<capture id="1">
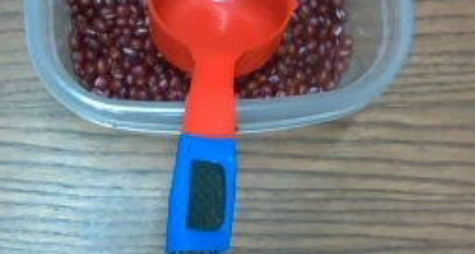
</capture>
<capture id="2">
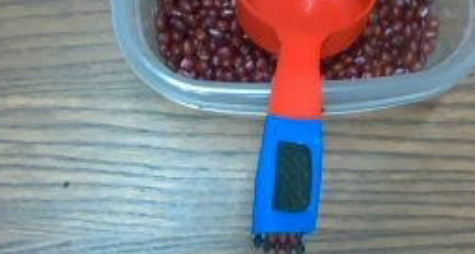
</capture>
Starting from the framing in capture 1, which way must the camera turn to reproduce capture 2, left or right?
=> Left.
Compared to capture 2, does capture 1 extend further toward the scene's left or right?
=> Right.
